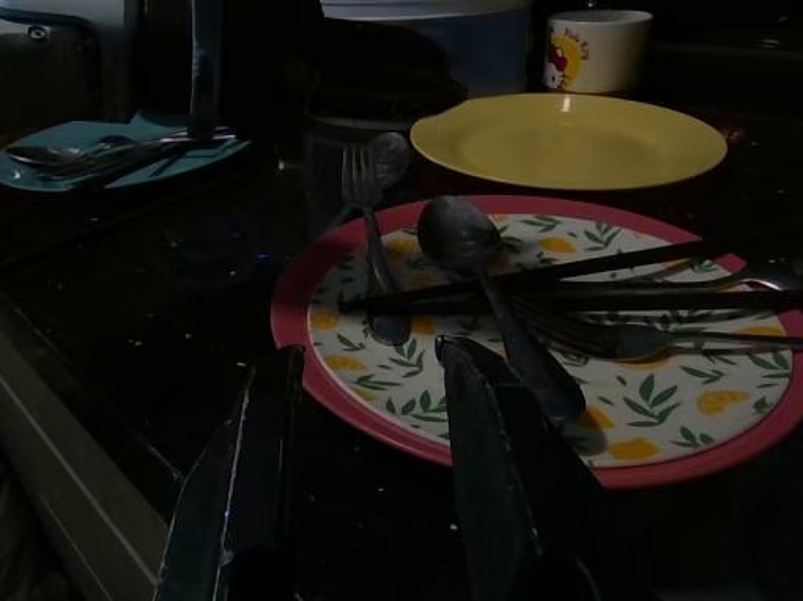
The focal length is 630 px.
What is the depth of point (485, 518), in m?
0.079
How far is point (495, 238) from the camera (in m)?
0.314
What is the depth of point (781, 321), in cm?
24.6
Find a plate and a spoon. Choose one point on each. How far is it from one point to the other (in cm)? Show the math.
Plate: at (542, 126), depth ≈ 50.7 cm
Spoon: at (458, 236), depth ≈ 31.8 cm
Difference across the image ≈ 14.4 cm
Depth difference = 50.7 - 31.8 = 18.9 cm
Straight-line distance = sqrt(difference across the image^2 + depth difference^2) = sqrt(14.4^2 + 18.9^2) = 23.8 cm
